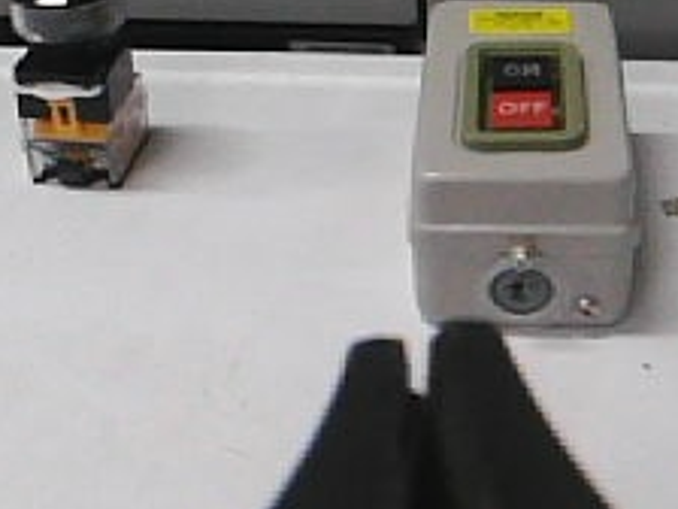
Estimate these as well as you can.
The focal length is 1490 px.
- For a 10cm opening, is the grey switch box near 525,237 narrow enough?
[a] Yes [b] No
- a
